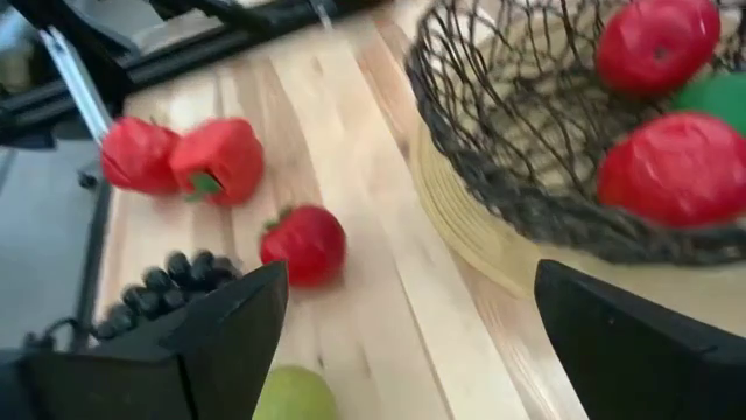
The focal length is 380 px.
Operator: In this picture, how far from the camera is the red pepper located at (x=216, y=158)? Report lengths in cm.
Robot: Close to 33.8 centimeters.
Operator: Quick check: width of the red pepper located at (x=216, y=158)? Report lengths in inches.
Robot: I'd put it at 3.3 inches.
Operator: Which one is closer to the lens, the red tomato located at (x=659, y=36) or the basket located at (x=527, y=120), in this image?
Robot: It's the red tomato.
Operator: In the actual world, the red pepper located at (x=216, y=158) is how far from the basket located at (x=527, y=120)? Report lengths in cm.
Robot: About 29.1 centimeters, straight-line.
